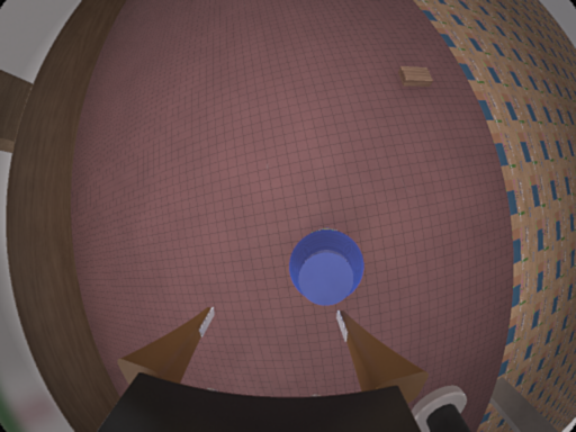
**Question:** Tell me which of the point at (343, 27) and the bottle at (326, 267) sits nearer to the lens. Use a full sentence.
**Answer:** Out of the point at (343, 27) and the bottle at (326, 267), closest to the camera is the bottle at (326, 267).

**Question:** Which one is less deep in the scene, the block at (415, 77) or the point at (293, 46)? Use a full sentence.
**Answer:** Between the point at (293, 46) and the block at (415, 77), the nearer to the camera turns out to be the block at (415, 77).

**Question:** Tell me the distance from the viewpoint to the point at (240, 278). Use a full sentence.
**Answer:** The point at (240, 278) lies at roughly 245 mm from the camera.

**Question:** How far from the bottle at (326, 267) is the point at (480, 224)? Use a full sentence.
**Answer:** A string stretched from the point at (480, 224) to the bottle at (326, 267) would measure 229 mm.

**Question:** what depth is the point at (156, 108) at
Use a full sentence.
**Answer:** The image puts the point at (156, 108) at a depth of 283 mm.

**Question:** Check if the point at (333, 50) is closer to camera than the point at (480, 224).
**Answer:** No.

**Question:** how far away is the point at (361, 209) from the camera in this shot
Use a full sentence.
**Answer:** The distance from the camera to the point at (361, 209) is 225 mm.

